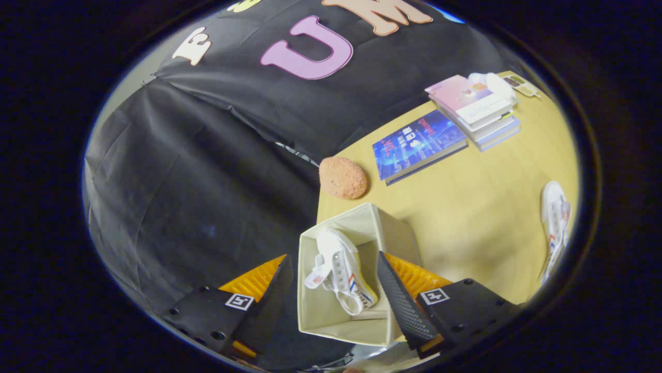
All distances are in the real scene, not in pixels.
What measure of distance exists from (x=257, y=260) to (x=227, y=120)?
72.8cm

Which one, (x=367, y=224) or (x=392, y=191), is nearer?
(x=367, y=224)

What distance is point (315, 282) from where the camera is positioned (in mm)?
276

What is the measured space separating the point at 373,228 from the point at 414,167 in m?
0.216

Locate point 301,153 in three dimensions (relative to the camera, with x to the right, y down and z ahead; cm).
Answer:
(-18.8, -25.2, 89.7)

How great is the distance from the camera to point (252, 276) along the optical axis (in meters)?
0.094

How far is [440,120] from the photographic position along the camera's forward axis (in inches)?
15.01

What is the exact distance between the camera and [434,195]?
0.355 meters

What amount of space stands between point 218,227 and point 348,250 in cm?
48.4

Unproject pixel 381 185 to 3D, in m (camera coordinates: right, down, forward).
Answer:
(0.138, -0.025, 0.493)

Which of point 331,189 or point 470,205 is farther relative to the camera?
point 331,189

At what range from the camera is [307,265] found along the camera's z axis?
12.78 inches

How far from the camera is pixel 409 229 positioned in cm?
34.0

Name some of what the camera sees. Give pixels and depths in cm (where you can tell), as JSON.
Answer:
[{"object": "table", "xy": [481, 217]}, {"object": "blue book", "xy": [419, 145], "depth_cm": 41.1}, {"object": "fuzzy orange ball", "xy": [343, 177], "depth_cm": 50.2}, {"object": "box", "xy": [357, 318], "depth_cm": 31.3}]

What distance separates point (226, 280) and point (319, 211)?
1.601ft

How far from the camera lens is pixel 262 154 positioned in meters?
0.737

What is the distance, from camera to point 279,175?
782 mm

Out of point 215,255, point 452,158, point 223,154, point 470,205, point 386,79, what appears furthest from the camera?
point 223,154
